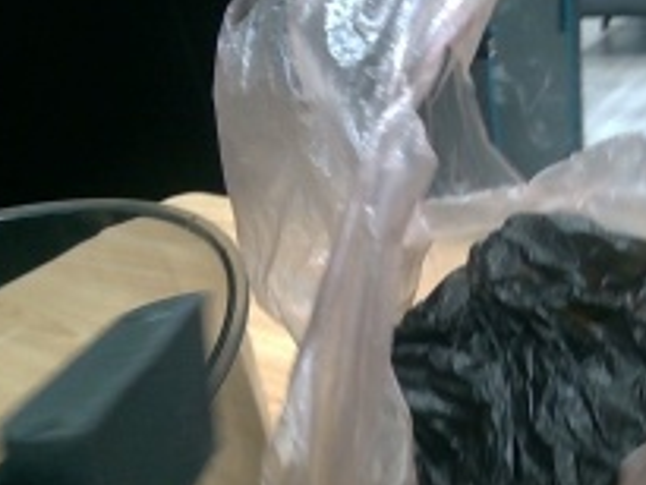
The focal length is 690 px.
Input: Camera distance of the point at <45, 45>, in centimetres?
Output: Roughly 117 cm.
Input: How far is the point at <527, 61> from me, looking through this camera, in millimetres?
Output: Roughly 1662 mm.
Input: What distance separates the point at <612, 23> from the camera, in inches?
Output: Roughly 136 in.
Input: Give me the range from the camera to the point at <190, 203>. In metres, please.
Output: Roughly 0.65 m.
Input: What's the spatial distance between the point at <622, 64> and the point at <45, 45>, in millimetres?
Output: Roughly 2404 mm.
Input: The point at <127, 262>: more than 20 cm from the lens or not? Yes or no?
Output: Yes.
